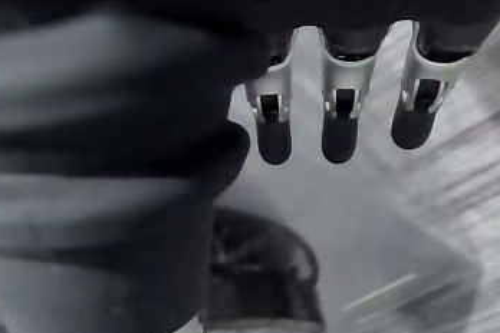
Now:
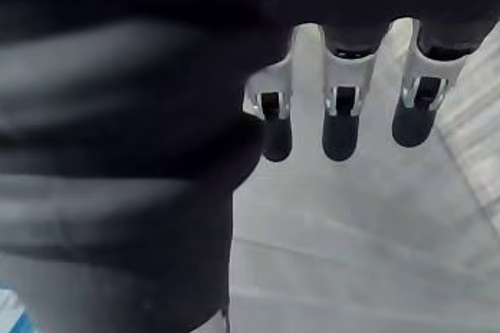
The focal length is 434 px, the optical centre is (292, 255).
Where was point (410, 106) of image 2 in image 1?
on the gripper
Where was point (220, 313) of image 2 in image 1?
on the gripper
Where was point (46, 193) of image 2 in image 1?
on the gripper
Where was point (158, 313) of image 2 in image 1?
on the gripper
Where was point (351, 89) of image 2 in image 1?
on the gripper
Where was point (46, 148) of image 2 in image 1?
on the gripper
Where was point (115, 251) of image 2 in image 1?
on the gripper
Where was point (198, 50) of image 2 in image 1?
on the gripper
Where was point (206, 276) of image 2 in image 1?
on the gripper
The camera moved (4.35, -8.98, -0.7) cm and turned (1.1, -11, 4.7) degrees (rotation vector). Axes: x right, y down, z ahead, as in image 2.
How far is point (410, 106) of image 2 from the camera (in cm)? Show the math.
Match in image 1: it moves with the camera, so can't triangulate
Depth by eye ≈ 14.6 cm
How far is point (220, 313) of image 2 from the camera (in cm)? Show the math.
Match in image 1: it moves with the camera, so can't triangulate
Depth by eye ≈ 9.9 cm
